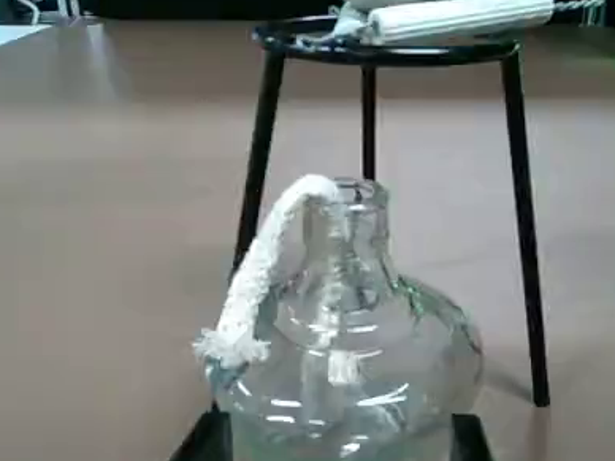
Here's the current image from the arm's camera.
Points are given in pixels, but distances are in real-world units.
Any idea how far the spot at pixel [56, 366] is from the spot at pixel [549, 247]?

Estimated: 24.9 cm.

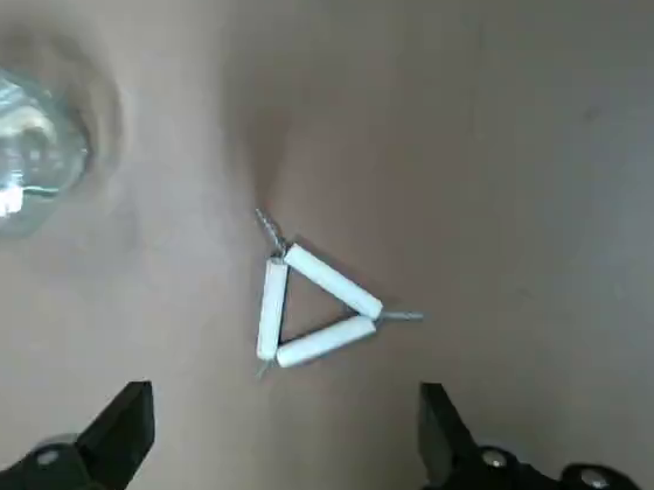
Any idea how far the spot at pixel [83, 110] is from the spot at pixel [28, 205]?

Estimated: 5.1 cm.

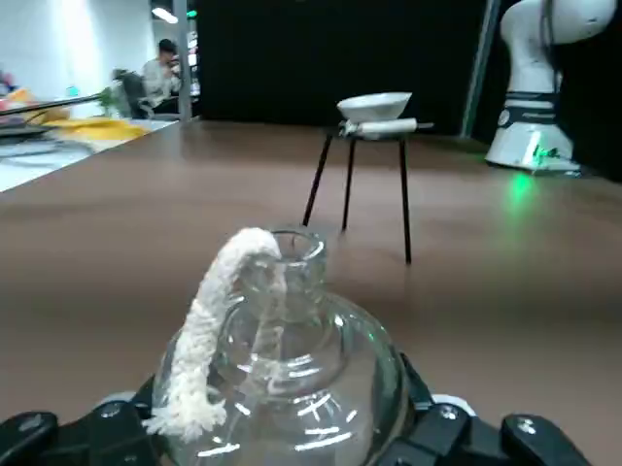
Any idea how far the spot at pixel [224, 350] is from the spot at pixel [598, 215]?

Estimated: 70.5 cm.

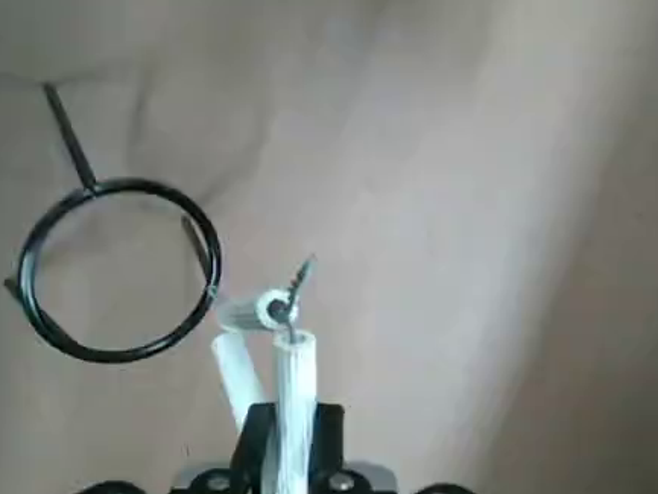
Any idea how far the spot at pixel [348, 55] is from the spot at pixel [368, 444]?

Estimated: 34.9 cm.

